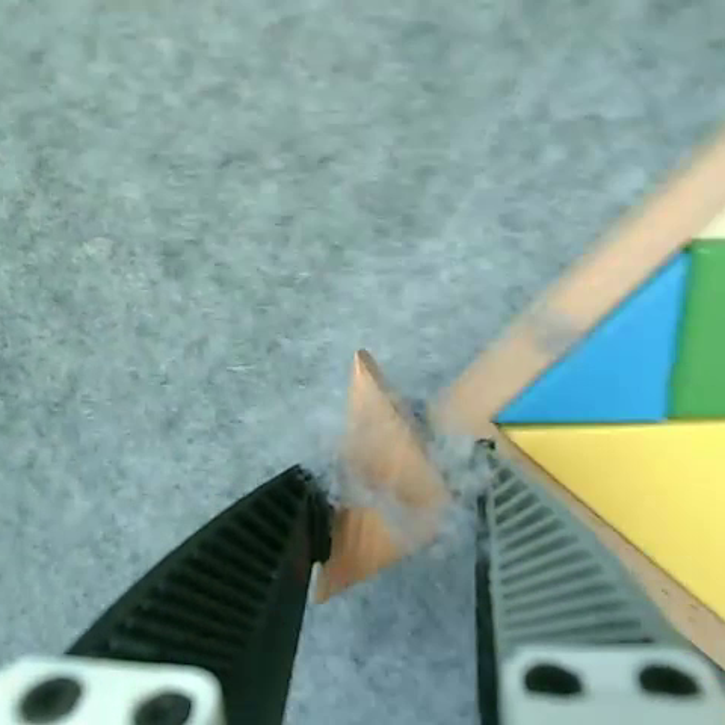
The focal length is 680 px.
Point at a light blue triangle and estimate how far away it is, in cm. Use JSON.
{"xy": [610, 378], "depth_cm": 13.3}
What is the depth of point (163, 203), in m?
0.136
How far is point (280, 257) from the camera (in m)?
0.138
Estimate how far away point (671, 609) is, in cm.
15.3
